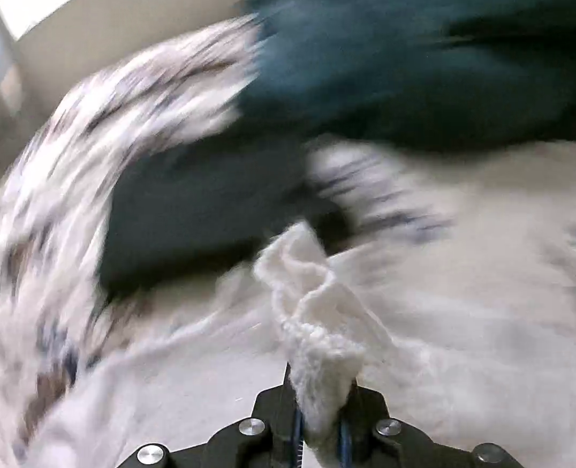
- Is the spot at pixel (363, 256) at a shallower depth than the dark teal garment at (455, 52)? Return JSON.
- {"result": true}
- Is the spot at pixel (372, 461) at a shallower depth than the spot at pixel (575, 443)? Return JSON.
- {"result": true}
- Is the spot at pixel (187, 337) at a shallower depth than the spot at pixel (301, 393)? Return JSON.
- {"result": false}
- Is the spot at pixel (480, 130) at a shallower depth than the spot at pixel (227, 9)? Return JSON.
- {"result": true}
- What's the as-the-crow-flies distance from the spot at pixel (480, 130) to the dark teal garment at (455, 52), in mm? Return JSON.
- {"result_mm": 74}
